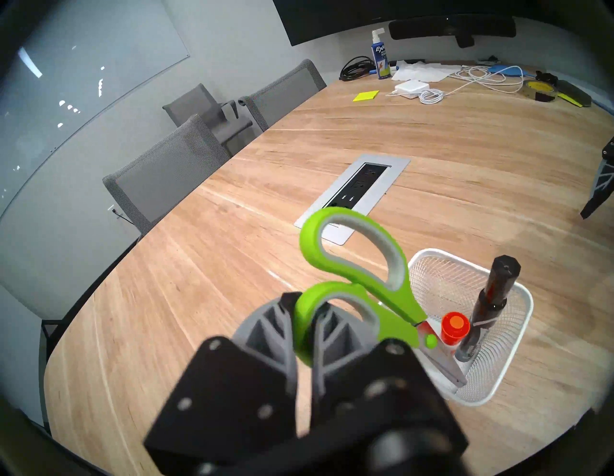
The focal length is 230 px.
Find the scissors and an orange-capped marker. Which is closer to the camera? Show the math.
Scissors: at (395, 319), depth ≈ 12.3 cm
Orange-capped marker: at (455, 323), depth ≈ 14.9 cm
Comparison: 12.3 < 14.9
Closer: scissors
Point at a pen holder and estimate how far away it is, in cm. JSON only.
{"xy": [448, 283], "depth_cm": 20.2}
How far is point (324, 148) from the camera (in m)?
0.623
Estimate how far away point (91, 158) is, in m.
1.653
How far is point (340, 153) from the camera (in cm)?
57.4
